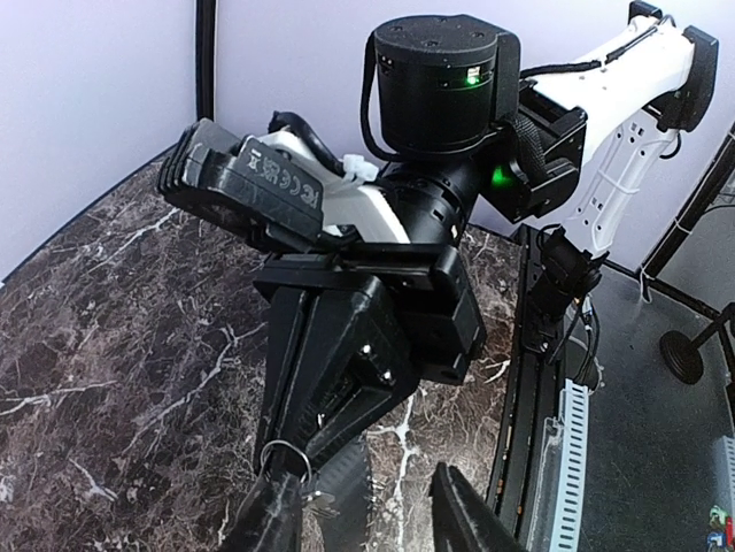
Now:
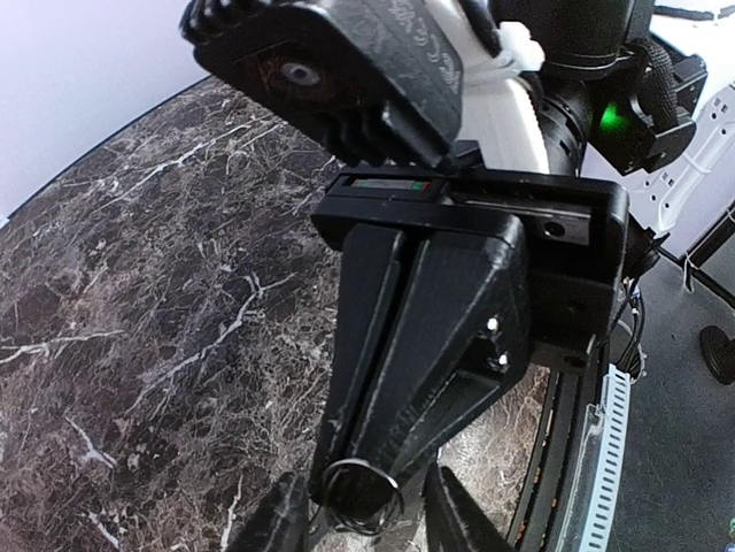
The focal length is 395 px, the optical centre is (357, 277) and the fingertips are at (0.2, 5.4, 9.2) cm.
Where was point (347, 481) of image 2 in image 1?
[275, 456]
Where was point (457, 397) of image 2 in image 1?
[360, 404]
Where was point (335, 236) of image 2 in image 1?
[273, 294]
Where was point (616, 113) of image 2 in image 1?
[502, 172]
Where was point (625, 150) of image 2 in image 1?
[510, 203]
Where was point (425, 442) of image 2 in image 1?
[334, 434]
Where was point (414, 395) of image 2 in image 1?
[311, 395]
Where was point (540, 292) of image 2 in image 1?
[409, 326]
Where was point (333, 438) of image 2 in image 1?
[266, 429]
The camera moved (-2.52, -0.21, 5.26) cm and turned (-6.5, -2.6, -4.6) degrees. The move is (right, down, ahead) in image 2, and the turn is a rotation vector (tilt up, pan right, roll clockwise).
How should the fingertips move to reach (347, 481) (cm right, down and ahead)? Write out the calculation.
Same point in image 1: (275, 456)
Lens distortion: large, but it has little effect on this depth
With the camera's turn undone = (275, 456) rotated by (6.5, 2.6, 4.6) degrees = (285, 397)
Parallax in y = 397 - 481 = -84 px
Pixels from centre = 397 - 277 = 120 px
Depth = (focal length × move down - pixels from centre × move ahead) / parallax = (395 × (-0.21) - 120 × 5.26) / (-84) = (-82.95 - 631.2) / (-84) = -714.15 / (-84) = 8.5 cm
Right of the camera ≈ -0.2 cm
Down from the camera ≈ 4.8 cm
From the fingertips = (right, down, depth) - fingertips = (-0.2, 4.8, 8.5) - (0.2, 5.4, 9.2) = (-0.4, -0.6, -0.7) cm
Is that point where the fingertips would close? yes
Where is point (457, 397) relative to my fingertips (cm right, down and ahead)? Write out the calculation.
Same point in image 1: (360, 404)
Lens distortion: small
With the camera's turn undone = (360, 404) rotated by (6.5, 2.6, 4.6) degrees = (369, 357)
Parallax in x = 369 - 457 = -88 px
Pixels from centre = 369 - 357 = 12 px
Depth = (focal length × move right - pixels from centre × move ahead) / parallax = (395 × (-2.52) - 12 × 5.26) / (-88) = (-995.4 - 63.12) / (-88) = -1058.52 / (-88) = 12.0 cm
Right of the camera ≈ 3.2 cm
Down from the camera ≈ 3.8 cm
From the fingertips = (right, down, depth) - fingertips = (3.2, 3.8, 12.0) - (0.2, 5.4, 9.2) = (3.0, -1.6, 2.8) cm
Is that point where the fingertips would close? no
